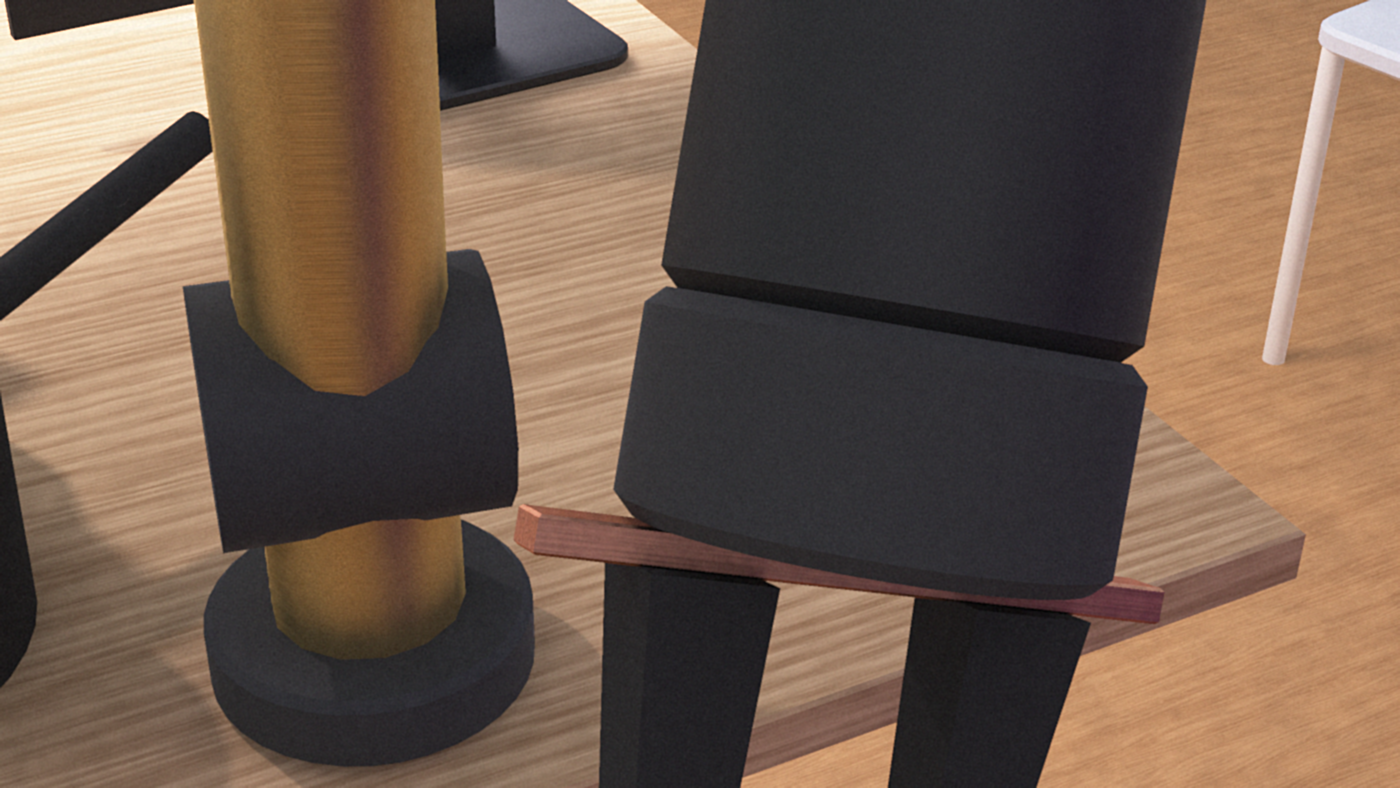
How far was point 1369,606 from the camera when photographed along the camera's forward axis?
2.210m

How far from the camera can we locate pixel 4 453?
83.5 centimetres

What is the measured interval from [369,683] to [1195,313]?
2.088 m

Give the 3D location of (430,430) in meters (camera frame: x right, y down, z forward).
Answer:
(-0.100, 0.013, 0.754)

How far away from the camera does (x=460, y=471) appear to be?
2.514ft

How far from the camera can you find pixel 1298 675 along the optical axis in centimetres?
211.4

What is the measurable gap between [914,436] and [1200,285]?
2.598 metres

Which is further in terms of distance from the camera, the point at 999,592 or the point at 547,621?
the point at 547,621

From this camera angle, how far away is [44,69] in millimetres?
1367

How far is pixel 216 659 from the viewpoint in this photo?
0.820 metres

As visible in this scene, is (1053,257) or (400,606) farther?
(400,606)

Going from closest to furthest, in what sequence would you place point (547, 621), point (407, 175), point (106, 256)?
1. point (407, 175)
2. point (547, 621)
3. point (106, 256)

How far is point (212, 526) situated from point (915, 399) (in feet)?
2.358

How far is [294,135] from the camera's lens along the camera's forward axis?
67.4 centimetres

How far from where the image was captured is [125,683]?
85.5 centimetres

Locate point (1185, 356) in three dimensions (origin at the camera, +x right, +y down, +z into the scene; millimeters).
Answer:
(626, -48, 2633)

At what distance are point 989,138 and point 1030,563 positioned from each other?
59mm

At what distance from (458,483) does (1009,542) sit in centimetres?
50.7

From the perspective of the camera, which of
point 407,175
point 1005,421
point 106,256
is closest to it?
point 1005,421

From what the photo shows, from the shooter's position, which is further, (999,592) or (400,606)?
(400,606)

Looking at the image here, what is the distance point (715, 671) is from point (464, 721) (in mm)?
534

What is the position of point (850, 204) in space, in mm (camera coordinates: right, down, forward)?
(21, -26, 279)

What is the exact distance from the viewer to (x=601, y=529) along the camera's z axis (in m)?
0.296
